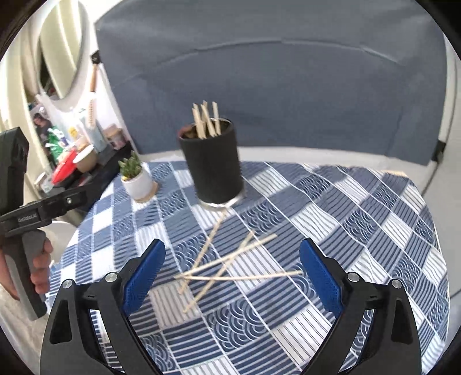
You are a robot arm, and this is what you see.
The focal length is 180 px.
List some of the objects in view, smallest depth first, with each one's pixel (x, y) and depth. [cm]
- wooden stick: [255, 244]; 30.5 cm
- wooden stick: [202, 253]; 30.6 cm
- black cylindrical cup: [213, 163]; 30.6 cm
- wooden stick: [211, 130]; 34.3 cm
- wooden stick: [201, 134]; 34.7 cm
- small potted succulent: [137, 182]; 39.9 cm
- wooden handled brush: [92, 120]; 43.7 cm
- beige bowl: [86, 160]; 48.0 cm

